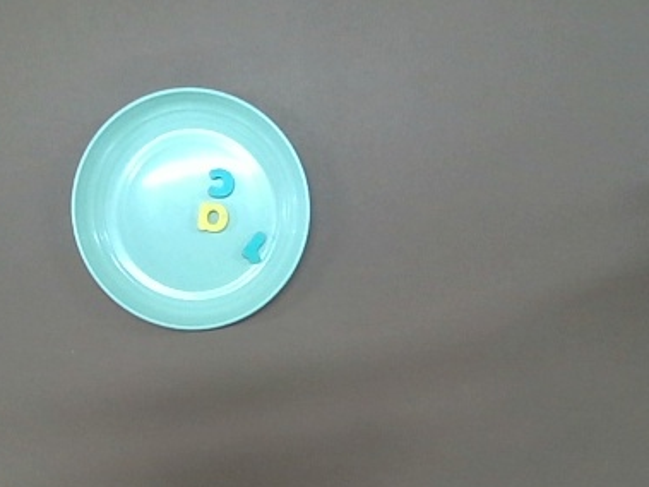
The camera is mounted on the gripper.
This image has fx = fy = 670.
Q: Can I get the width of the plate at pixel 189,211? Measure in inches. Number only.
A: 7.7
